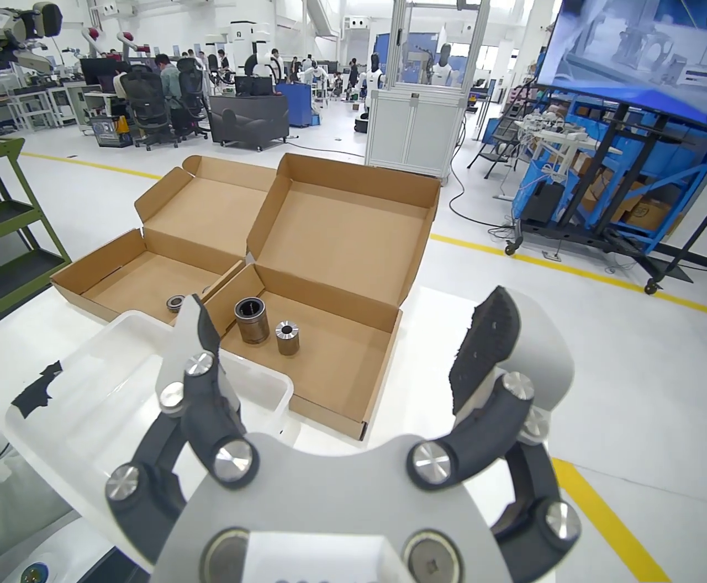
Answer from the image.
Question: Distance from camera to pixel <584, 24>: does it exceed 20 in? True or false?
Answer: true

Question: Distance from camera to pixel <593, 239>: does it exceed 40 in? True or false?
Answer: true

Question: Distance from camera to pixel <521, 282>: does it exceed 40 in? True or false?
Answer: true

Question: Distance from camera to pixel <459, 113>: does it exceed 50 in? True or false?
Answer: true

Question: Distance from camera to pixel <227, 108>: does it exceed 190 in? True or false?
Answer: false

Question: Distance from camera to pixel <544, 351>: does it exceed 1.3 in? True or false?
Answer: true

